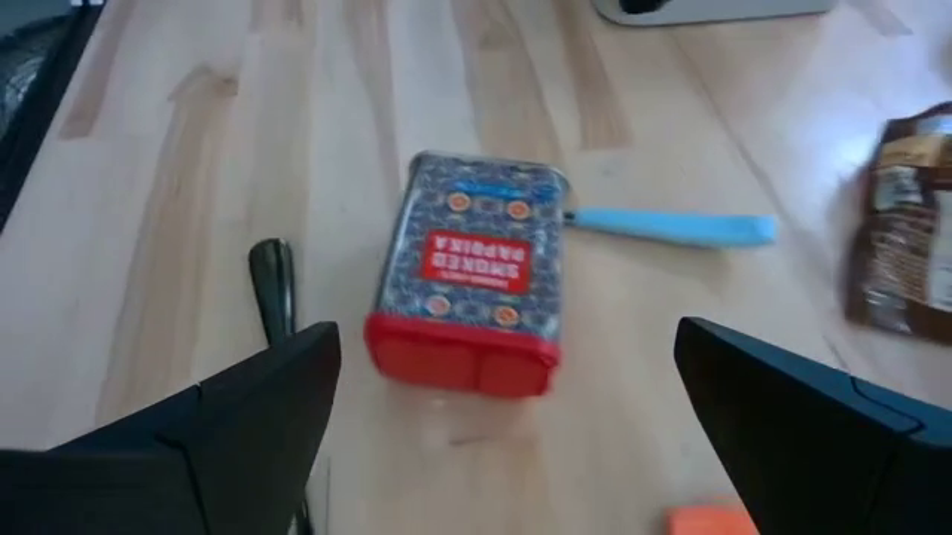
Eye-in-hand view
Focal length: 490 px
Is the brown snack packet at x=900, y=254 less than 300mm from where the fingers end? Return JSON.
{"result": true}
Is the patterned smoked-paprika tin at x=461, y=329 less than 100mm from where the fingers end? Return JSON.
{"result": true}
